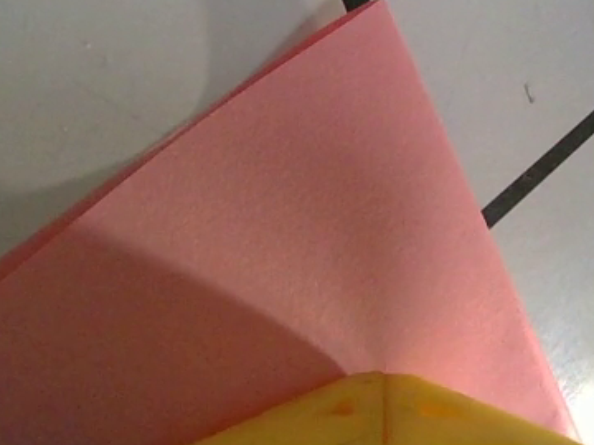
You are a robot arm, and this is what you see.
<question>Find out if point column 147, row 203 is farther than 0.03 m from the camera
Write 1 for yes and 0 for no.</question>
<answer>1</answer>
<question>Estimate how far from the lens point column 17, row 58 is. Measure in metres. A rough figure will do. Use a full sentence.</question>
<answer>From the viewpoint of this photo, point column 17, row 58 is 0.06 m away.</answer>
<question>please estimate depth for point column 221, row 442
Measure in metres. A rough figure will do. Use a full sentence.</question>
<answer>Point column 221, row 442 appears at a camera distance of 0.07 m.</answer>
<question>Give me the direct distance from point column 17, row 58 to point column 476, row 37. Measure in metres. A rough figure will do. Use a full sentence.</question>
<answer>The segment joining point column 17, row 58 and point column 476, row 37 has a length of 0.06 m.</answer>
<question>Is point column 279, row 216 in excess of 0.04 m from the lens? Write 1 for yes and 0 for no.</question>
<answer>1</answer>
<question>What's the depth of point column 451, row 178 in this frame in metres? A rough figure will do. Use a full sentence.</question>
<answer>Point column 451, row 178 appears at a camera distance of 0.09 m.</answer>
